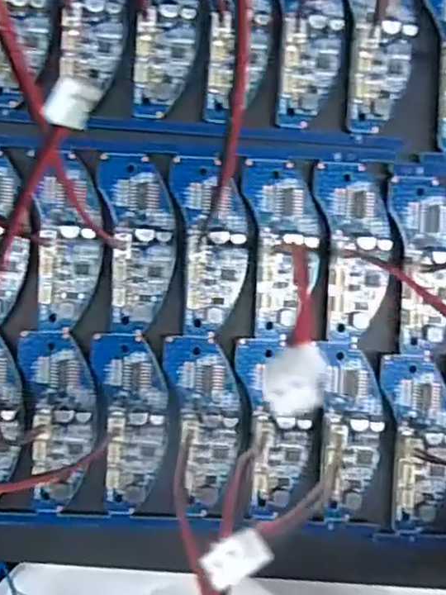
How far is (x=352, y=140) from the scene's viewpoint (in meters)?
0.233

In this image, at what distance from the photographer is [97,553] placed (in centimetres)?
27.2

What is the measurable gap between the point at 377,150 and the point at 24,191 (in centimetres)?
12.8

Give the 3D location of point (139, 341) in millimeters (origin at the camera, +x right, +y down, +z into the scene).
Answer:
(-30, 16, 230)

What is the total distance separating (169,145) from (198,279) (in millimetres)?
50

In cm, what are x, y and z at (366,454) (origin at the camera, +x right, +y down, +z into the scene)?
(5.1, 5.7, 24.1)

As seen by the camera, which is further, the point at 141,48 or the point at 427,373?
the point at 427,373

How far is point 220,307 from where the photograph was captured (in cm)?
23.2

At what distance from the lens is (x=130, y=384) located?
0.230m

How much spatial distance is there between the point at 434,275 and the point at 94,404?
0.132m

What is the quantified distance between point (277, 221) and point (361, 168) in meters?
0.036

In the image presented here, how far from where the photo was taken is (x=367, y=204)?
0.235 meters

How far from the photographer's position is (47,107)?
0.719 feet

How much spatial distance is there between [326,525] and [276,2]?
19.0 centimetres

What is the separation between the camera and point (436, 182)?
0.782 feet

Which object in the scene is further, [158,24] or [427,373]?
[427,373]

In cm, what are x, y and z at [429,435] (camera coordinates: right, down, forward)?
(7.4, 5.0, 24.2)

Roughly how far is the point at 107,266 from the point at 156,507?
9.0 centimetres

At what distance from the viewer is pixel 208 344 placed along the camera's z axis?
0.233 meters

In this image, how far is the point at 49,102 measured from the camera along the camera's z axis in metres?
0.219
